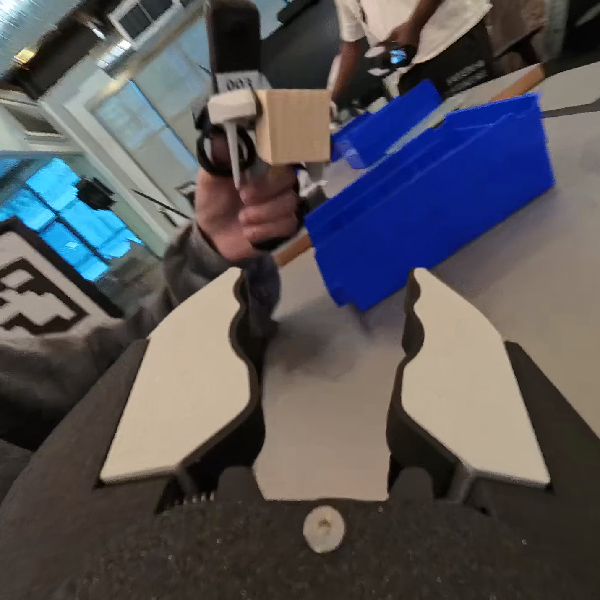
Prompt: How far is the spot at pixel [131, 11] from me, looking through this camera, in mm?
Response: 3569 mm.

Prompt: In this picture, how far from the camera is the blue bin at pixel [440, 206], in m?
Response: 0.35 m.

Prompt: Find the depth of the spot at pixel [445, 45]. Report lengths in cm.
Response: 101 cm.

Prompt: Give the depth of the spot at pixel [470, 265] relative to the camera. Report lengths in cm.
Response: 35 cm.

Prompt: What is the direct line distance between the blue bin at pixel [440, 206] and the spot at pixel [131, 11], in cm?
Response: 467 cm.

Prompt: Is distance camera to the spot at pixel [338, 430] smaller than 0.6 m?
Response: Yes.

